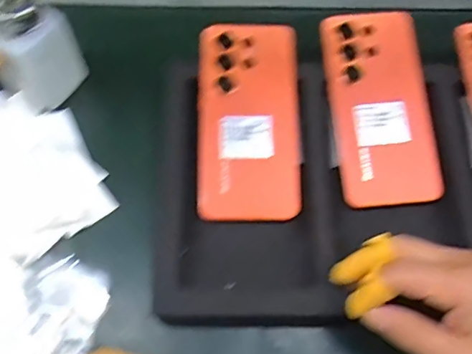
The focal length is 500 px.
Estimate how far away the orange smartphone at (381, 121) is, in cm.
42.2
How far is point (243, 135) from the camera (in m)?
0.41
